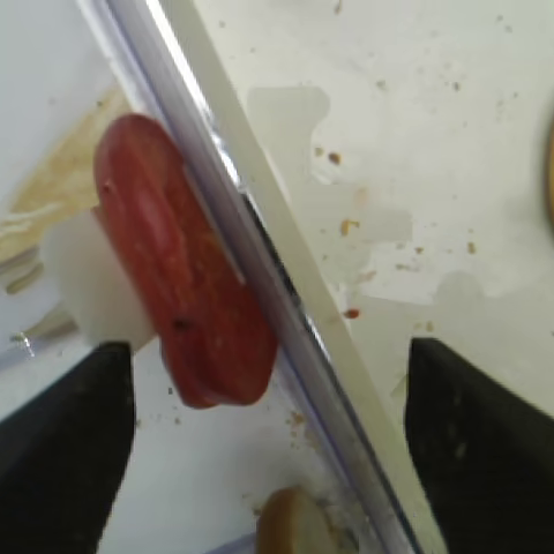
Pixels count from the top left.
Q1. Tell me how much farther the gripper must advance to line up with the tomato slices.
[A] 3.4cm
[B] 1.1cm
[C] 2.3cm
[D] 1.6cm
A1. A

Q2. From the wrist cam's point of view, where is the tomato slices relative to the gripper's aim, horizontally and vertically?
[A] left by 2.2cm / up by 1.3cm
[B] right by 2.2cm / up by 1.3cm
A2. A

